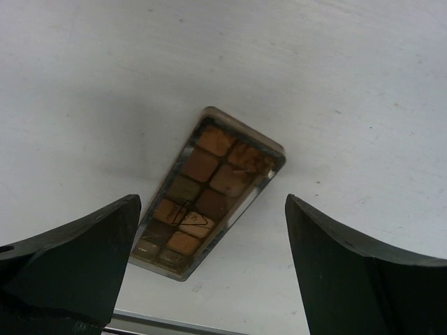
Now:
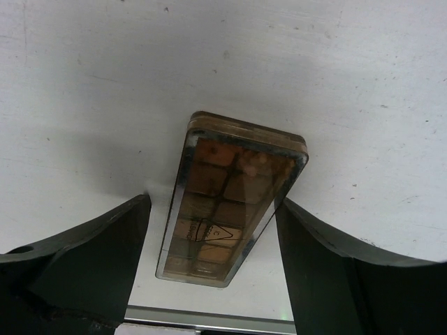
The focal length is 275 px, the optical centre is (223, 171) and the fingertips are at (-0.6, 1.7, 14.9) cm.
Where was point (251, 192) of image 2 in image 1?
[232, 184]
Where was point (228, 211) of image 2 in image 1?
[209, 200]
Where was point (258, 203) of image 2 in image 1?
[235, 196]
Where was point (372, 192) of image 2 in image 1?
[332, 194]
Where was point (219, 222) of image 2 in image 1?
[198, 209]
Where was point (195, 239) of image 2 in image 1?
[172, 221]
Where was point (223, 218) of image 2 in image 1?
[202, 206]
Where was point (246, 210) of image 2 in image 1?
[224, 201]
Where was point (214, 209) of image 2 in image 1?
[198, 195]
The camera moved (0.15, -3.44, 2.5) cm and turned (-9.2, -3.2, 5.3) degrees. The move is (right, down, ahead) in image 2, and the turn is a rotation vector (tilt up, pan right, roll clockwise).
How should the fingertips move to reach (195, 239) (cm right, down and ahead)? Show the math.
Match in image 1: (172, 221)
Lens distortion: small
Corrected for the turn = (172, 221) rotated by (9.2, 3.2, -5.3) degrees = (191, 180)
Disparity in y = 180 - 239 = -59 px
Pixels from centre = 180 - 171 = 9 px
Depth = (focal length * move down - pixels from centre * move ahead) / disparity = (275 * (-3.44) - 9 * 2.5) / (-59) = (-946 - 22.5) / (-59) = -968.5 / (-59) = 16.4 cm
Right of the camera = (x - centre x) * depth / focal length = (195 - 223) * 16.4 / 275 = -1.7 cm
Down from the camera = (y - centre y) * depth / focal length = (239 - 171) * 16.4 / 275 = 4.1 cm
From the fingertips = (right, down, depth) - fingertips = (-1.7, 4.1, 16.4) - (-0.6, 1.7, 14.9) = (-1.1, 2.4, 1.5) cm
Between the fingers? no
